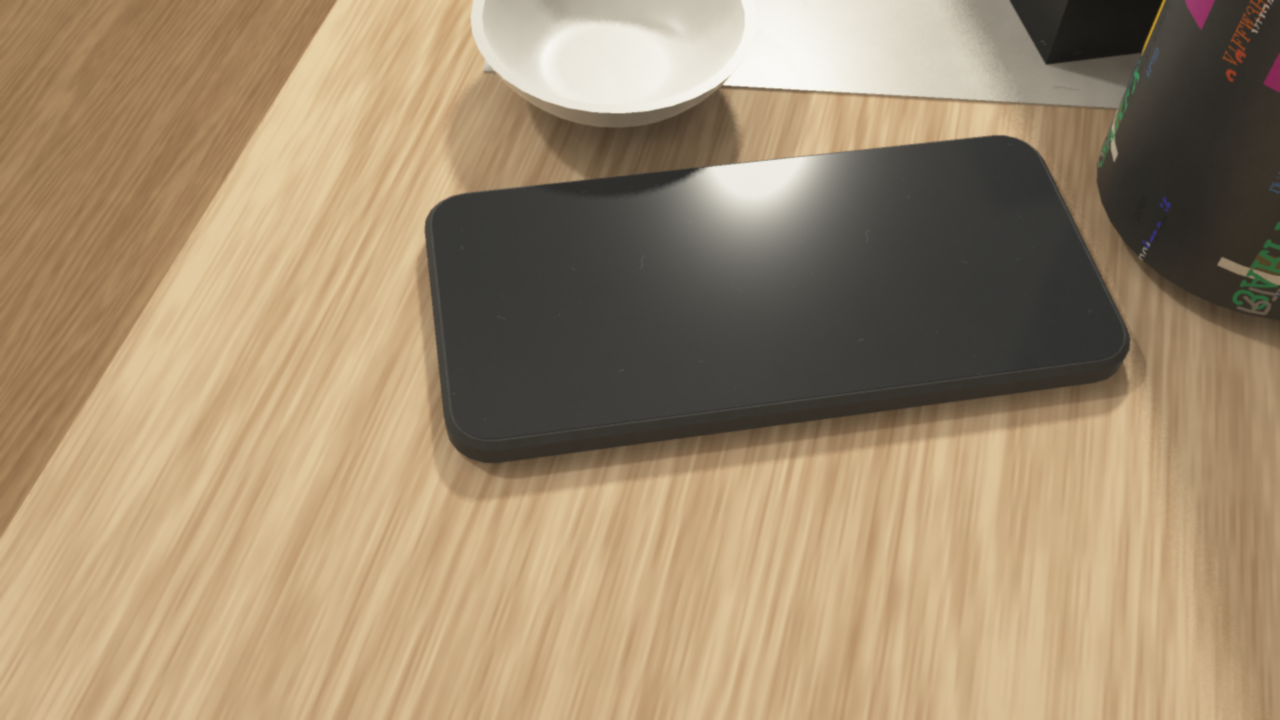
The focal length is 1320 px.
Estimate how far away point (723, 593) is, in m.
0.274
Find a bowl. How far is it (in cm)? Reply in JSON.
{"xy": [614, 54], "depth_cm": 36.6}
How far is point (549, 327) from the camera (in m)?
0.304
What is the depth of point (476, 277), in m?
0.312
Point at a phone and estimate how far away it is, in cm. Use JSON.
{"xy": [759, 296], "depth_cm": 31.1}
